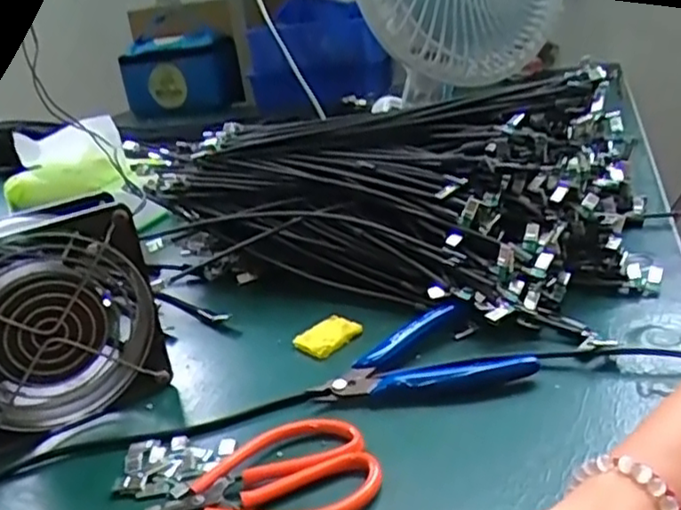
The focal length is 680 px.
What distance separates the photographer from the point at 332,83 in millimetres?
1210

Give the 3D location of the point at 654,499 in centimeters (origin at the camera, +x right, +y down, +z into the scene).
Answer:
(9.9, 7.7, 21.4)

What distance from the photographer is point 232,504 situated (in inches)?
12.22

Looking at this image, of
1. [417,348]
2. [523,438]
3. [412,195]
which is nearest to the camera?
[523,438]

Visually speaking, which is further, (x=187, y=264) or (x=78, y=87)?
(x=78, y=87)

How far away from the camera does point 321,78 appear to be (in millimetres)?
1222

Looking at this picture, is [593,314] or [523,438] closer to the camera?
[523,438]

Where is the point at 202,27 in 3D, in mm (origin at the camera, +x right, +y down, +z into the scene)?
(-257, -424, 1267)

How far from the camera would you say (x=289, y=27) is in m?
1.180

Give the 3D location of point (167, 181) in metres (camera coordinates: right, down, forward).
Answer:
(-0.144, -0.061, 0.566)

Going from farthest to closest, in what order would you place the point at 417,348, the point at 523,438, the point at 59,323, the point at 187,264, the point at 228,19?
the point at 228,19, the point at 187,264, the point at 417,348, the point at 59,323, the point at 523,438

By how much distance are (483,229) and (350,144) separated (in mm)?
129

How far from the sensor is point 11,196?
0.696m

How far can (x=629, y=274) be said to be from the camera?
1.482 feet

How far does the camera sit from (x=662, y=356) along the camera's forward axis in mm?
367

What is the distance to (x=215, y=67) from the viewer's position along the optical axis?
1303 millimetres

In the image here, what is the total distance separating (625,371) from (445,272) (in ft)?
0.403

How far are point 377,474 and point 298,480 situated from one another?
0.038 metres

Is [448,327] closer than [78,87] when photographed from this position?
Yes

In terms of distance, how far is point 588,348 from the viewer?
0.381 metres

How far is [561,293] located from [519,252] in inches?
1.86

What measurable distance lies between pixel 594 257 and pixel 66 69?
1.172 meters

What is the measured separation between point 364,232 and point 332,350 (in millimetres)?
97
